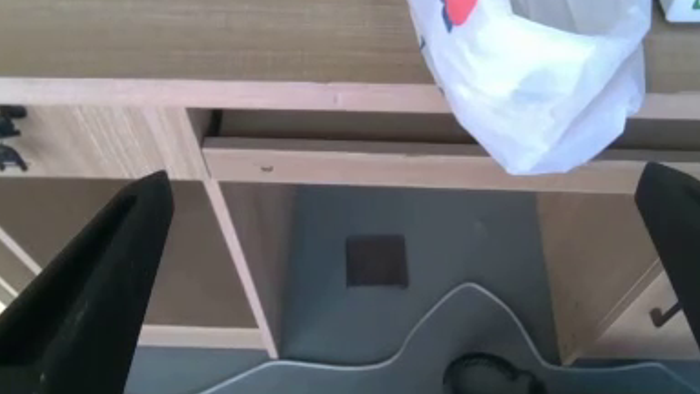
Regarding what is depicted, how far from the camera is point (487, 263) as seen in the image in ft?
3.784

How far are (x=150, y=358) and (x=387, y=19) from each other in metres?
0.811

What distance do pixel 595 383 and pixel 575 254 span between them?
0.248 metres

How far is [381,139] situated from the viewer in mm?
562

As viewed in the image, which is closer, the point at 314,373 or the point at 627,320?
the point at 627,320

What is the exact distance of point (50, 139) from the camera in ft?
1.738

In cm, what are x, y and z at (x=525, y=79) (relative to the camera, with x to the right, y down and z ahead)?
(10.2, -6.7, 34.7)

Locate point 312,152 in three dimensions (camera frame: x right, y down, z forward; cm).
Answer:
(-3.4, -4.0, 55.0)

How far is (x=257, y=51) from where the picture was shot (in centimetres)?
46.8

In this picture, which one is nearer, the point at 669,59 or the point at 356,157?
the point at 669,59

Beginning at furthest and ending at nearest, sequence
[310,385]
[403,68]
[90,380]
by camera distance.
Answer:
[310,385], [403,68], [90,380]

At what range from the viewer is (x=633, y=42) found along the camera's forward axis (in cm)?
38.0

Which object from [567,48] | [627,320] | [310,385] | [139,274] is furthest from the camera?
[310,385]

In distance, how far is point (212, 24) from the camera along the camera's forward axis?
481 millimetres

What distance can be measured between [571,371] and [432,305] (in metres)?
0.268

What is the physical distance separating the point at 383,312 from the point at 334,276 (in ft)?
0.383

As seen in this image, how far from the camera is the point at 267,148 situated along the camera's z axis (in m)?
0.548

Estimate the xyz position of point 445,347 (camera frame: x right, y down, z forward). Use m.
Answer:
(0.173, 0.273, 1.067)

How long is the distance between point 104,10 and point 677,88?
1.493 ft

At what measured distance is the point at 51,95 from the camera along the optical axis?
469mm

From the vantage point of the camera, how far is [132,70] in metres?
0.457

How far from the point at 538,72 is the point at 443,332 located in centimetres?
80.7

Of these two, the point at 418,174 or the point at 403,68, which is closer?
the point at 403,68
